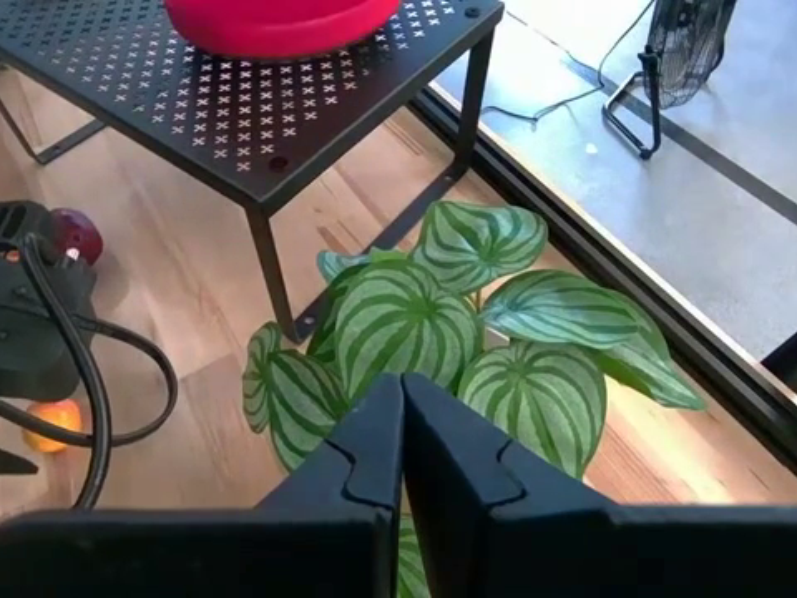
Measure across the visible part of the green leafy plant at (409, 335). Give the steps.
Actual size ≈ 18.7 cm
Edge pixels: (255, 332), (665, 342)
Size in the image = √((665 − 255)² + (342 − 332)²) = 410 px
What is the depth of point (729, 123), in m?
1.763
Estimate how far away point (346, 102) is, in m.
0.281
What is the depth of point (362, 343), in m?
0.208
